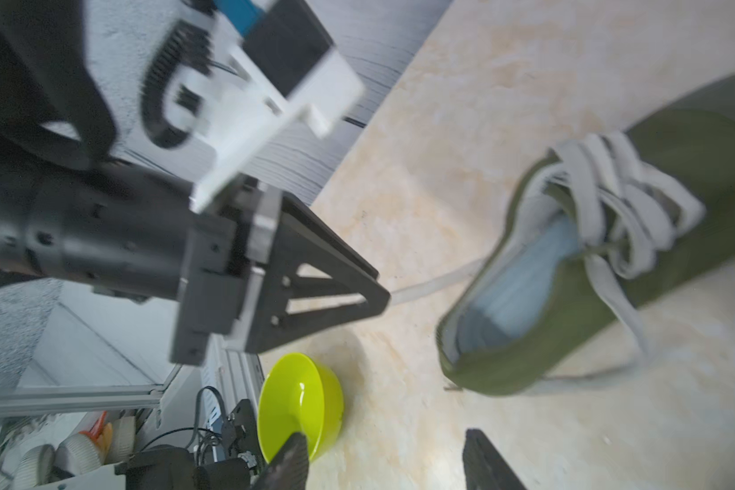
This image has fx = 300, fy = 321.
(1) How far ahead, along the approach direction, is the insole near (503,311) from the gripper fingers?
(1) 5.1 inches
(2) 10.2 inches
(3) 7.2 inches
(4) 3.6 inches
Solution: (1)
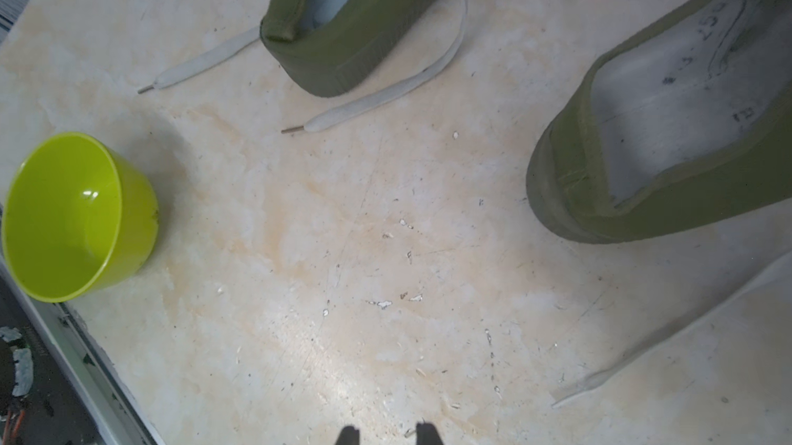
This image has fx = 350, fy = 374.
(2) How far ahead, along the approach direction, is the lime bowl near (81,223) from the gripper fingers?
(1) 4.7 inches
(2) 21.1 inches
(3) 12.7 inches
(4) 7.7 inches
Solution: (4)
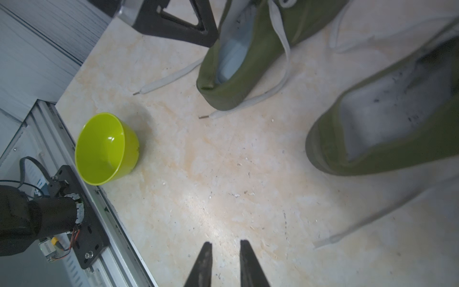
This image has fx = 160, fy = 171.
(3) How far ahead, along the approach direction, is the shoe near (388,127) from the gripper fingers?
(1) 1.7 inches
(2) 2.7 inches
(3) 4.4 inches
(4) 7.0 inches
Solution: (3)
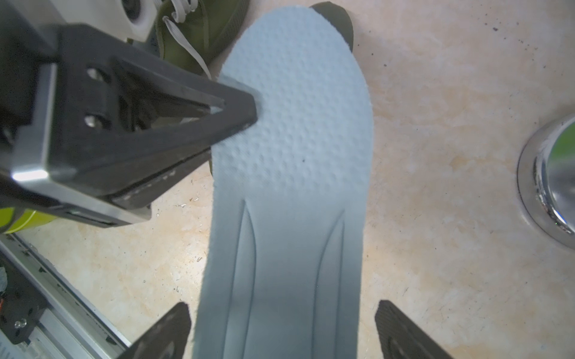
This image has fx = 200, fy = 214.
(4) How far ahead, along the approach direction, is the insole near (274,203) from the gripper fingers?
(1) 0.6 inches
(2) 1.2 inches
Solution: (1)
